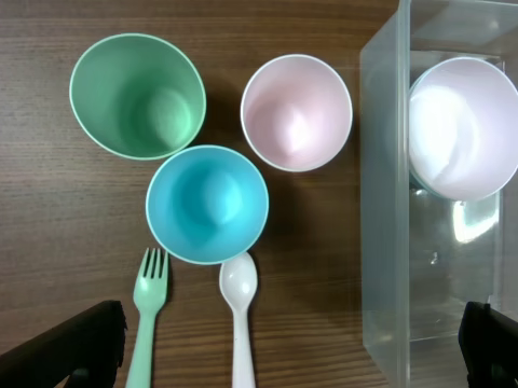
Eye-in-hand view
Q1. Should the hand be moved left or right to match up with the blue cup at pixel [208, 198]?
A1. left

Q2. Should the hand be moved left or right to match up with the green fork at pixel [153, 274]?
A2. left

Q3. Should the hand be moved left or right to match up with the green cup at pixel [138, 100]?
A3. left

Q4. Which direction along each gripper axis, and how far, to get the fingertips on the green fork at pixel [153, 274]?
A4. left by 11.8 cm, down by 11.7 cm, forward by 16.3 cm

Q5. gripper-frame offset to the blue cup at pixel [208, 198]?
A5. left by 7.3 cm, down by 6.3 cm, forward by 19.7 cm

